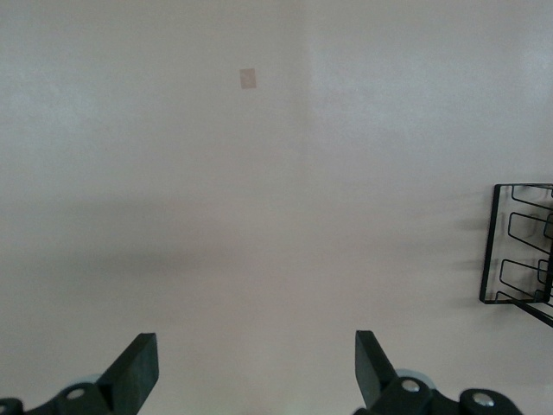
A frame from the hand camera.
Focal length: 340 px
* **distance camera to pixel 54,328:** 59cm
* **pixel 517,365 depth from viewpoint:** 67cm
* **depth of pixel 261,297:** 61cm
